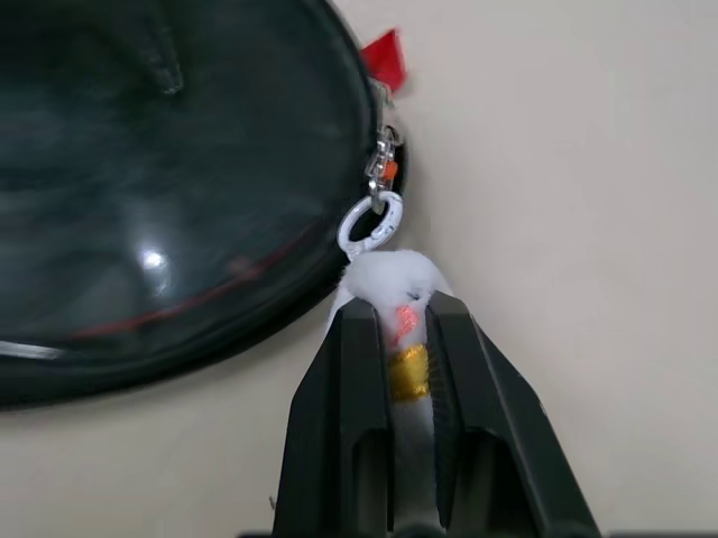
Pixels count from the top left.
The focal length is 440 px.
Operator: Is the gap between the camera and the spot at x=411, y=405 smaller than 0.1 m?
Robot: Yes.
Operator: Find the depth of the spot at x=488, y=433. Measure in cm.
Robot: 6.0 cm.
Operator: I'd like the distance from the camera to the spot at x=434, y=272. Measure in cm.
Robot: 9.7 cm.
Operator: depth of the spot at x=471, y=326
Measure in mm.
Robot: 77 mm.
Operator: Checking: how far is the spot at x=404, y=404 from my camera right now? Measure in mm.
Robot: 78 mm.
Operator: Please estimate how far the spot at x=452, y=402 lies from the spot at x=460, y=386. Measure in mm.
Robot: 3 mm.
